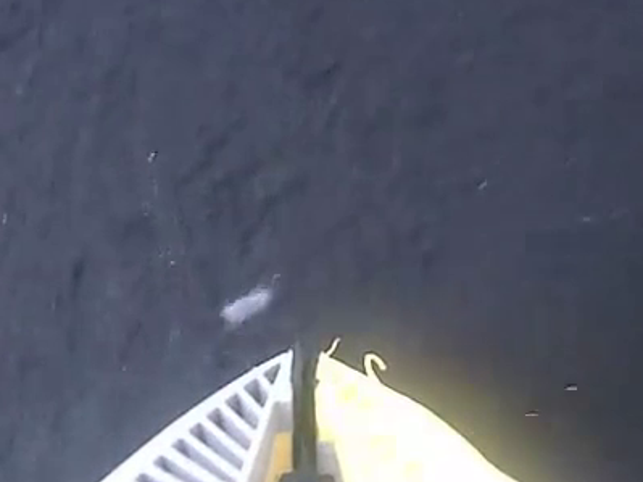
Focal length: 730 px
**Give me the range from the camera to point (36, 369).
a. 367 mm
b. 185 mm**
b.

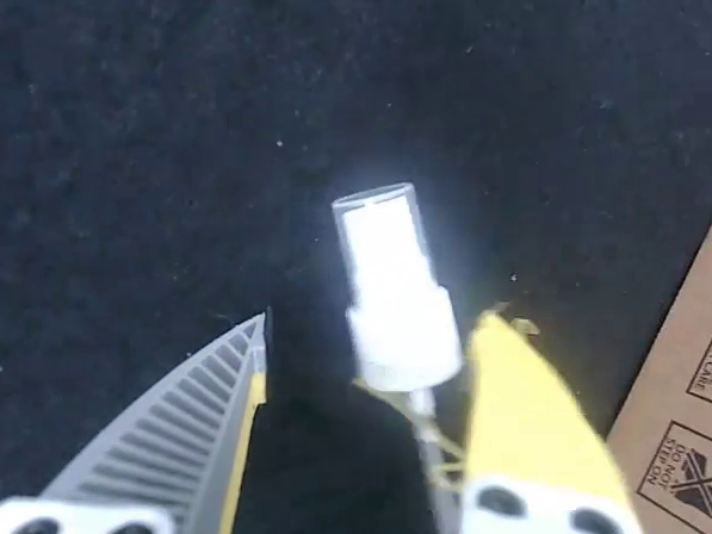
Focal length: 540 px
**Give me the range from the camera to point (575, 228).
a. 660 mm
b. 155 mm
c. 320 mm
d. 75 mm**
b.

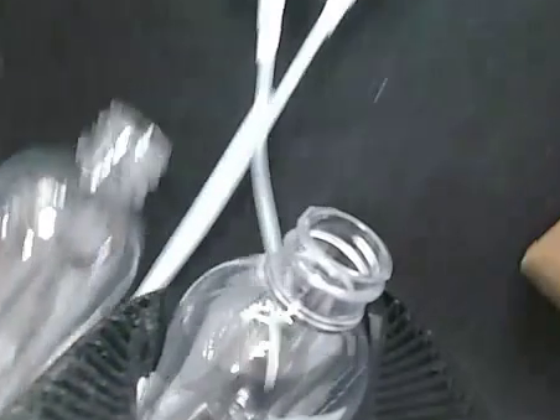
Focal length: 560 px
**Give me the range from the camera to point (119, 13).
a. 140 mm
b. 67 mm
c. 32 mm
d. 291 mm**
a.

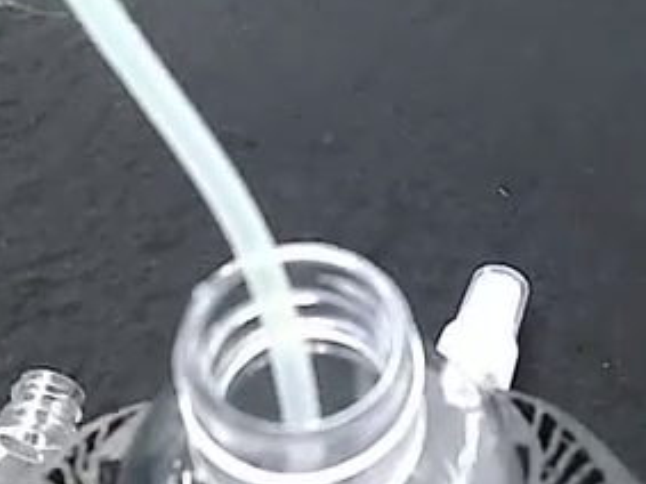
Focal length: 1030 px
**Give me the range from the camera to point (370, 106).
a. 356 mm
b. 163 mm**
a.

